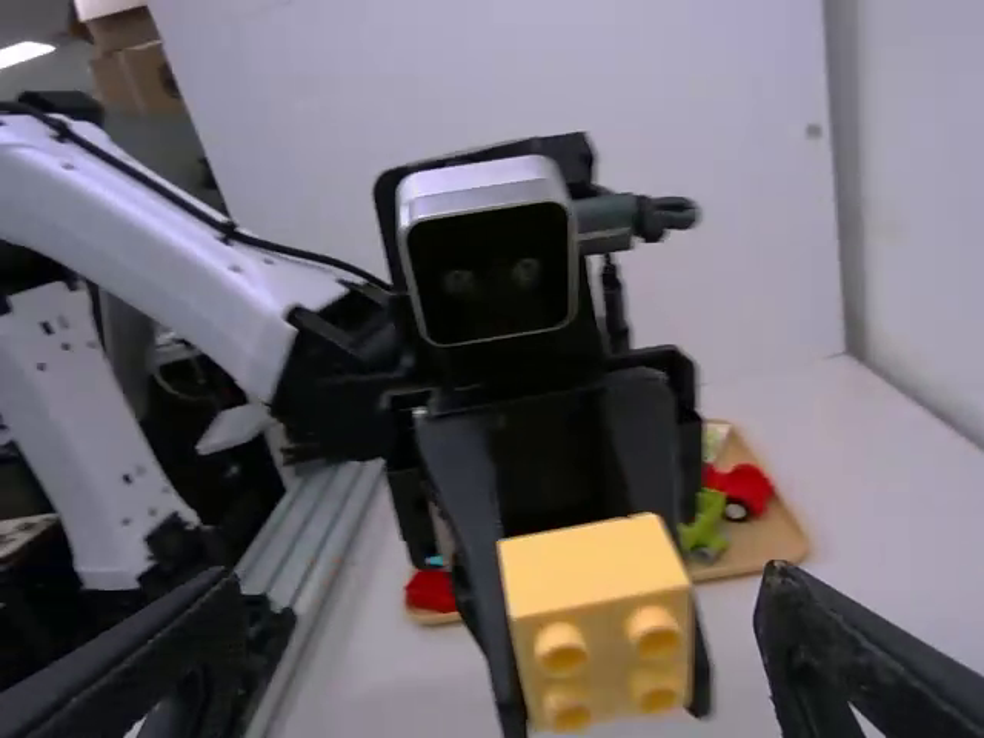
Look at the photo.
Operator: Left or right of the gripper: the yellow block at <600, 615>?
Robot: Easy: right.
